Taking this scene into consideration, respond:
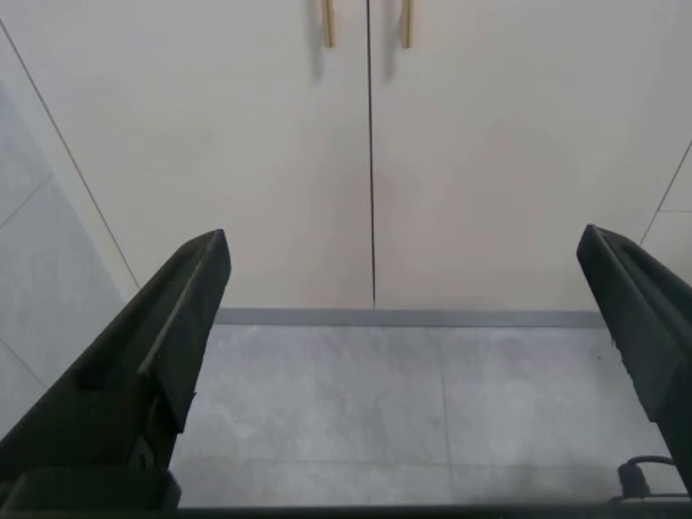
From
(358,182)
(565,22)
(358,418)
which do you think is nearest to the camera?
(565,22)

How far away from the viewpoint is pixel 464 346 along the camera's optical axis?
922mm

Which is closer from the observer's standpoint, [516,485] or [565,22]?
[565,22]

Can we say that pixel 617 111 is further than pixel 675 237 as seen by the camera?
No

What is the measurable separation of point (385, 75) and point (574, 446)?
25.99 inches

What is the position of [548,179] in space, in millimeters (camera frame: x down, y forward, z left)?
(-112, 642, -285)

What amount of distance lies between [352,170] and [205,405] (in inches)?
20.36

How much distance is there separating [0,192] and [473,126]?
1.968 ft

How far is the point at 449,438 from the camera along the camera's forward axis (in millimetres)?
789

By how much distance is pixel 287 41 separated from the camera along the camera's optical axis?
0.54 meters

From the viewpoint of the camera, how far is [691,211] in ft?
2.17

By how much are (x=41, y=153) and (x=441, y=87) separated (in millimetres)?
548

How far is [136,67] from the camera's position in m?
0.58

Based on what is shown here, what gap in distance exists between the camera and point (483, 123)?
0.59 meters

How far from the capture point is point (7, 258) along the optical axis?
61.9 centimetres

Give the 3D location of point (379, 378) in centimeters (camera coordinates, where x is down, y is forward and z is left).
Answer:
(22.6, 88.8, -6.7)

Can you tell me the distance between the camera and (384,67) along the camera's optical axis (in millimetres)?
554
